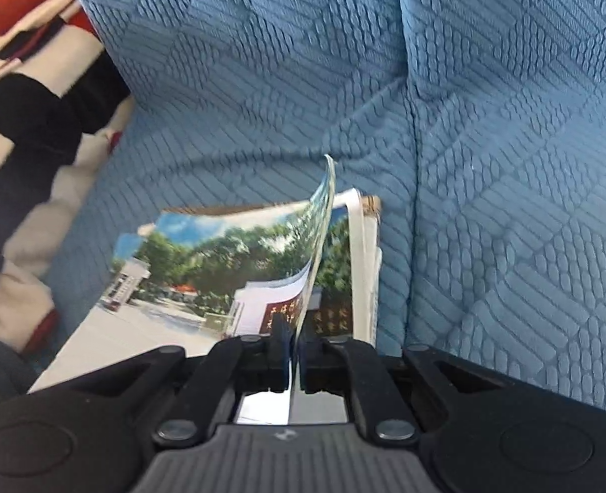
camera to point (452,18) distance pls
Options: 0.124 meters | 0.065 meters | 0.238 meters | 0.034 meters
0.238 meters

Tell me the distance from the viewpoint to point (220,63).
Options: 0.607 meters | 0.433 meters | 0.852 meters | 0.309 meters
0.309 meters

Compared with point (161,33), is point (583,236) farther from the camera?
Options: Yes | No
No

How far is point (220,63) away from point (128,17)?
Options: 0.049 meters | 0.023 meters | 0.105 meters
0.105 meters

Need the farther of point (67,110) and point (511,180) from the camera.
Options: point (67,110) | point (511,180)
point (67,110)

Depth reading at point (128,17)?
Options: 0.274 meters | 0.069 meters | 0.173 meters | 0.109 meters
0.274 meters

